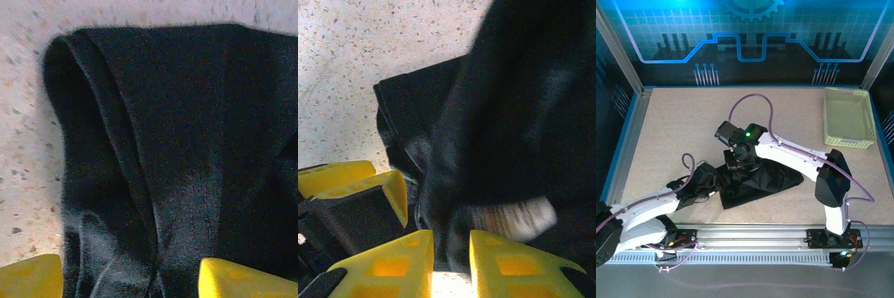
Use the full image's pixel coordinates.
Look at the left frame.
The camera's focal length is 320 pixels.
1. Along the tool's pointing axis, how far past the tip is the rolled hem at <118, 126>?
About 2.7 centimetres
